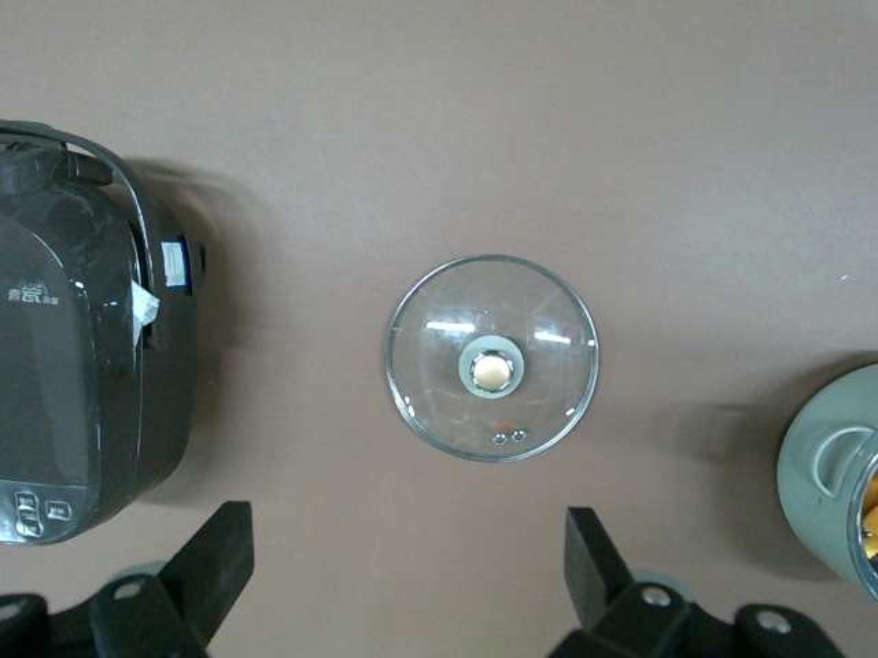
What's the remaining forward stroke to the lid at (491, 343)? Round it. 16in
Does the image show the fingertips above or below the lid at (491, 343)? Below
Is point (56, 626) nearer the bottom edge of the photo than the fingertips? Yep
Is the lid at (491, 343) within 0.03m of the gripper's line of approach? Nope
